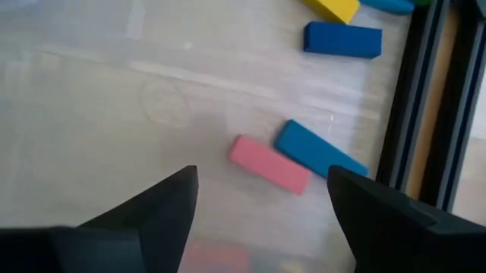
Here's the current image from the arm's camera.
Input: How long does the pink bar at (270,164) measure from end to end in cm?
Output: 7.8
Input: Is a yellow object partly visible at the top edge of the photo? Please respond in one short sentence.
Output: Yes, a yellow object is partly visible at the top edge.
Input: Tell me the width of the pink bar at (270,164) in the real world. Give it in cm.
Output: 2.6
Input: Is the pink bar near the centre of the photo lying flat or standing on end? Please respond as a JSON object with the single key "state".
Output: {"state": "lying flat"}
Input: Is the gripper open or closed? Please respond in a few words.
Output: The gripper is open.
